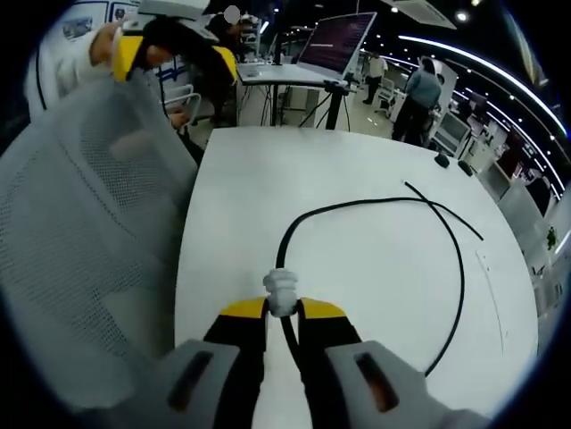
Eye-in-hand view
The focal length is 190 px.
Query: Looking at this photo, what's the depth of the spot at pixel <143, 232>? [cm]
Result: 18.5 cm
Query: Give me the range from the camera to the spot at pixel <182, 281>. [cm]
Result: 18.6 cm
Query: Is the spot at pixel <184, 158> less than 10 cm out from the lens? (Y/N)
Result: N
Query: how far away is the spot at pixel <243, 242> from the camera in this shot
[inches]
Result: 9.1 in
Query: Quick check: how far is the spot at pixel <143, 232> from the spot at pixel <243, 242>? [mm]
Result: 133 mm
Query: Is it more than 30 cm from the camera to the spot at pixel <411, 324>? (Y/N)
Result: N
